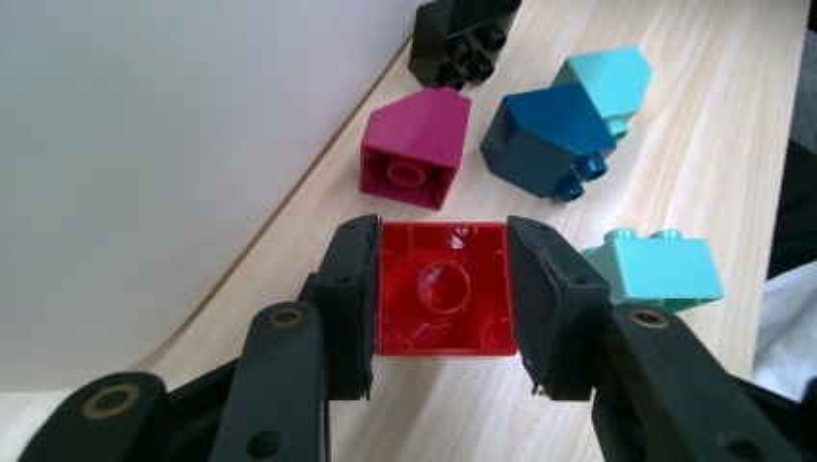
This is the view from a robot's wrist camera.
With view-space z negative in front of the camera, would the black studded brick near (x=457, y=39) or the glossy red square brick near (x=444, y=289) have a z of smaller magnitude? Answer the black studded brick near (x=457, y=39) or the glossy red square brick near (x=444, y=289).

the glossy red square brick

If a horizontal line swept up the image from its bottom edge, which would it touch first, the dark blue sloped brick near (x=544, y=135) or the light turquoise studded brick near (x=661, y=270)?

the light turquoise studded brick

Reading the photo left to right like a line of English text, do you come to the dark blue sloped brick near (x=544, y=135) after or before the photo's centre?

after

